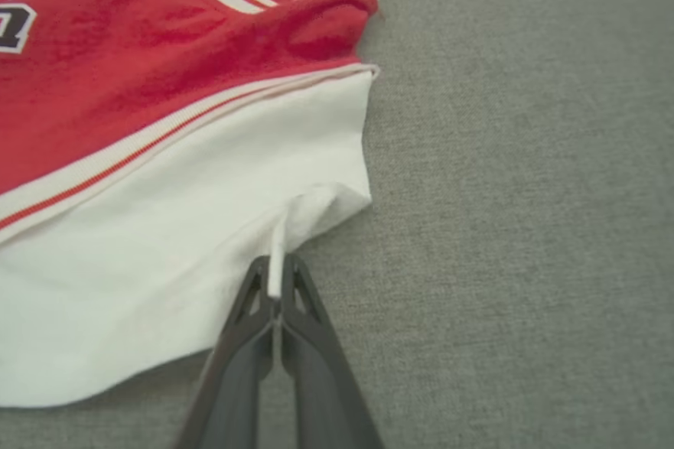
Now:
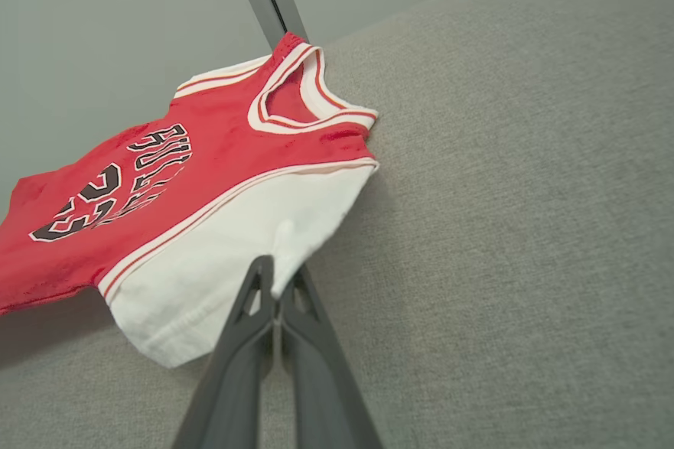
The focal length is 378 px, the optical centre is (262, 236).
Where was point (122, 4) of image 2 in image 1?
out of view
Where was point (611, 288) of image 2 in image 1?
[434, 179]
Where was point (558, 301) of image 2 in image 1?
[380, 186]
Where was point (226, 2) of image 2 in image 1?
out of view
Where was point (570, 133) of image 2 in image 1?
[432, 24]
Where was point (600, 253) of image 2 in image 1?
[431, 143]
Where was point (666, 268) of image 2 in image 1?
[488, 165]
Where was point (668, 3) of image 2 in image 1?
out of view
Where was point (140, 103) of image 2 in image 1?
out of view
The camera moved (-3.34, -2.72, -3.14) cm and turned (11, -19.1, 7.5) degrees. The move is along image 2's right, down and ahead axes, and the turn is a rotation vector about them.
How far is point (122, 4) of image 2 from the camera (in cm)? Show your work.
Same point in image 1: out of view, so can't triangulate
Depth ~ 71.1 cm
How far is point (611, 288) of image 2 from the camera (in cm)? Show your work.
Same point in image 1: (434, 179)
Lens distortion: too large to triangulate
Depth ~ 14.0 cm
